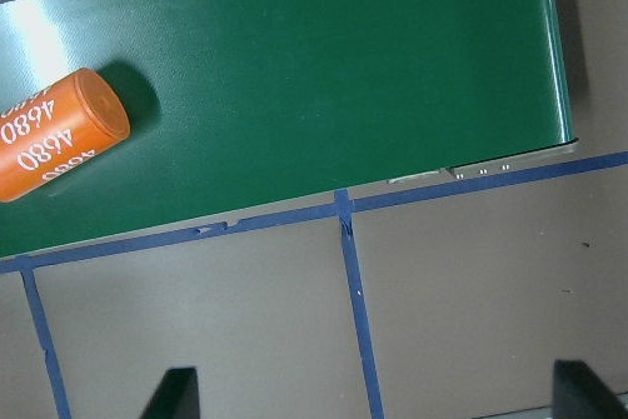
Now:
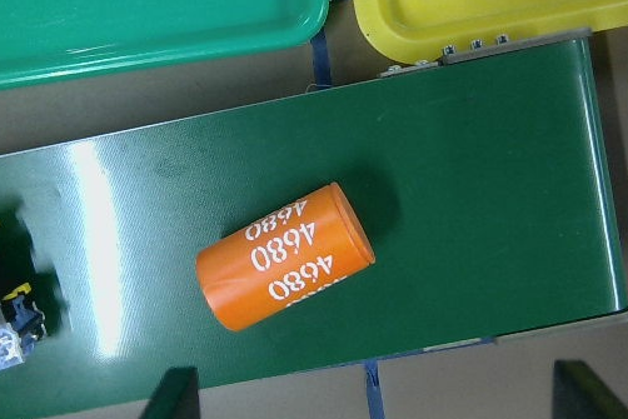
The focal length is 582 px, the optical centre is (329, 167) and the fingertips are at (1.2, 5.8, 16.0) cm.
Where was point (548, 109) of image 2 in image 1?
out of view
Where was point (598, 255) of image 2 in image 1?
[544, 90]
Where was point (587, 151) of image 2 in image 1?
out of view
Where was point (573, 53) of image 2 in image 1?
out of view
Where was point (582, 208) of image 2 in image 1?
[529, 46]
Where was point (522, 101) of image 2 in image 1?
out of view
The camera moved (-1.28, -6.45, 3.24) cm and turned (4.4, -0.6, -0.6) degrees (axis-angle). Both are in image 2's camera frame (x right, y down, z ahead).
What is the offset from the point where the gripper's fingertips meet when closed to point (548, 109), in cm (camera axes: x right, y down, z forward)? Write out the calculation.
In image 1: out of view, so can't triangulate
Depth by eye ≈ 30.5 cm
Right of the camera = (x - centre x) · depth / focal length = (548 - 329) · 30.5 / 582 = 11.5 cm
Down from the camera = (y - centre y) · depth / focal length = (109 - 167) · 30.5 / 582 = -3.0 cm
Offset = (right, down, depth) - fingertips = (11.5, -3.0, 30.5) - (1.2, 5.8, 16.0) = (10.3, -8.8, 14.5) cm
Between the fingers? no
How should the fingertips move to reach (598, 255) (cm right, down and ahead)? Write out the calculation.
In image 1: (544, 90)
Lens distortion: small
Without the rotation = (544, 90) rotated by (-4.4, 0.6, 0.6) degrees = (550, 137)
Shift in y = 137 - 255 = -118 px
Pixels from centre = 137 - 167 = -30 px
Depth = (focal length · move down - pixels from centre · move ahead) / shift = (582 · (-6.45) - (-30) · 3.24) / (-118) = (-3753.9 - (-97.2)) / (-118) = -3656.7 / (-118) = 31.0 cm
Right of the camera = (x - centre x) · depth / focal length = (598 - 329) · 31.0 / 582 = 14.3 cm
Down from the camera = (y - centre y) · depth / focal length = (255 - 167) · 31.0 / 582 = 4.7 cm
Offset = (right, down, depth) - fingertips = (14.3, 4.7, 31.0) - (1.2, 5.8, 16.0) = (13.1, -1.1, 15.0) cm
Between the fingers? no
